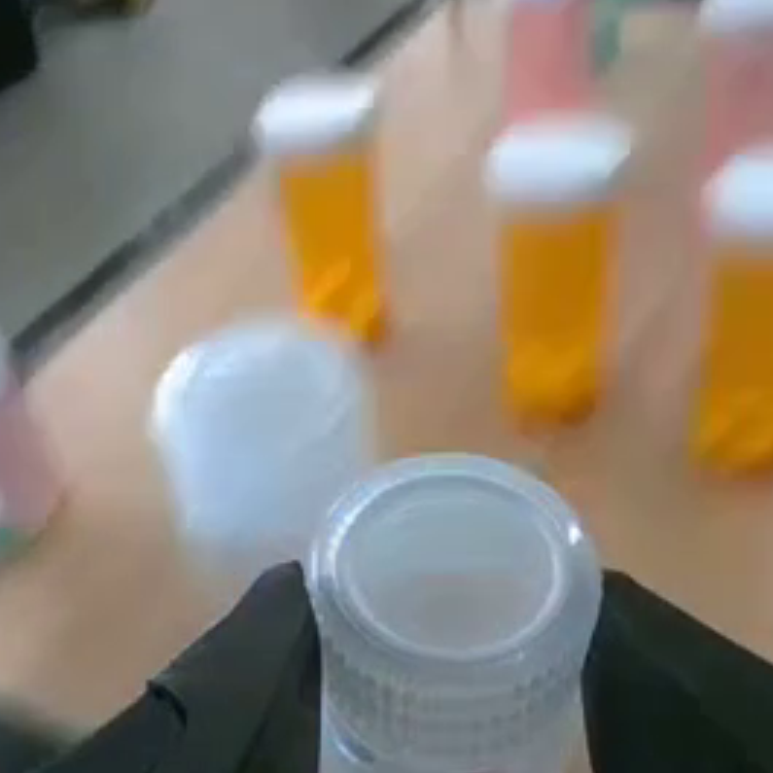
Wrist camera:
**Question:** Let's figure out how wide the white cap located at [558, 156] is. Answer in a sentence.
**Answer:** My estimate is 0.026 meters.

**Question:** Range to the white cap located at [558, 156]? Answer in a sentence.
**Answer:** It's about 0.184 meters away.

